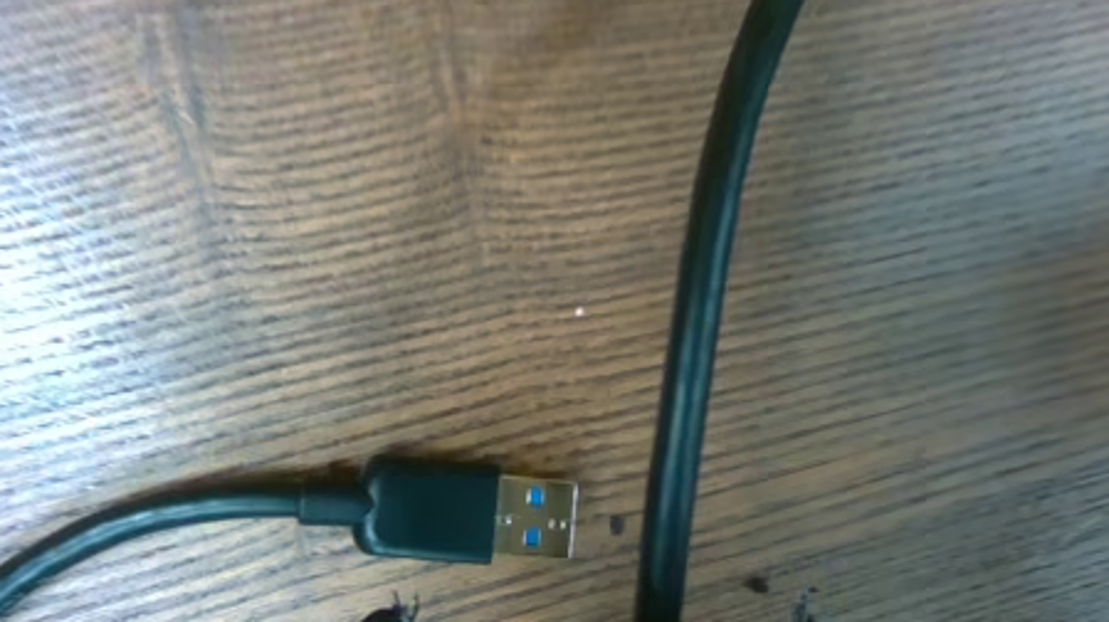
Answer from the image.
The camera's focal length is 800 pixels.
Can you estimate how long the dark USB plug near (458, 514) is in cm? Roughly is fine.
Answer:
3 centimetres
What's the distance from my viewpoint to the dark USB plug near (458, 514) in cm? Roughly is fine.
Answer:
12 centimetres
